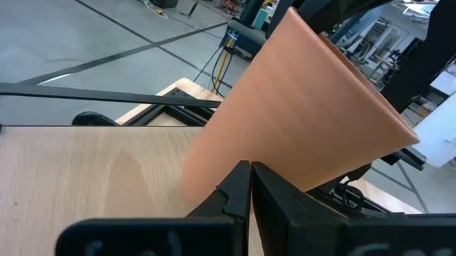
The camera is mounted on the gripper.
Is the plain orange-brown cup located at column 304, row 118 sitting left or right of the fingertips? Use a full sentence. Aligning the TCP with the plain orange-brown cup located at column 304, row 118 requires a shift to the right.
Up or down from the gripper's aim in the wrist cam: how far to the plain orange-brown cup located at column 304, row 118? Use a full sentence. The TCP, moving up or down in the tool frame to center on the plain orange-brown cup located at column 304, row 118, needs to go 1 in up.
